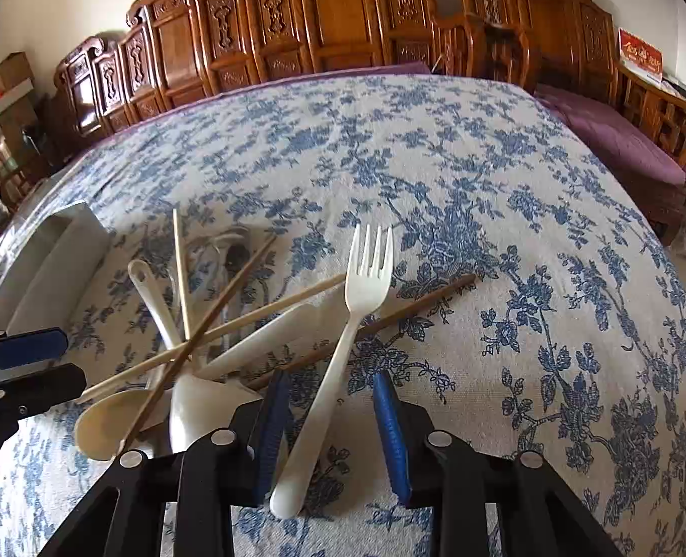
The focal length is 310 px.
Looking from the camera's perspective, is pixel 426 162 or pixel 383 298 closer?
pixel 383 298

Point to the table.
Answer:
[558,266]

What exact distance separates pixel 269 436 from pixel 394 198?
0.19 metres

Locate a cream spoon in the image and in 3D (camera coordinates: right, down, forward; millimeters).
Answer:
[106, 424], at (-122, 73, 112)

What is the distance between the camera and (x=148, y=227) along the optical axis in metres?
0.26

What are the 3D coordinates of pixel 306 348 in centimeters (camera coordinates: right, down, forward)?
(-1.9, 3.6, 15.7)

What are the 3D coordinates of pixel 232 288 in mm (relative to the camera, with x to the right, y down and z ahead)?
(-69, 6, 186)

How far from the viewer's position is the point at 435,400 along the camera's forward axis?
0.13 m

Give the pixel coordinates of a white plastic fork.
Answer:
(350, 335)

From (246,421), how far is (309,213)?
0.564ft

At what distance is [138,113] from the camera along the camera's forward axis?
1.11m

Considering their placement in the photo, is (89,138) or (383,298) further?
(89,138)

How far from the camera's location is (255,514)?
4.10 inches

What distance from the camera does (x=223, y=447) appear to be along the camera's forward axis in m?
0.07

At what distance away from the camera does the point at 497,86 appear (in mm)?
429

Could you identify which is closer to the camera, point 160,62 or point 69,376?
point 69,376

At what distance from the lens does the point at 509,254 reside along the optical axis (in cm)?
18.1

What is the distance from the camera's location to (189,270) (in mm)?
207

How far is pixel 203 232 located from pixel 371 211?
13.6 cm

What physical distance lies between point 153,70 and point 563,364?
1640 millimetres
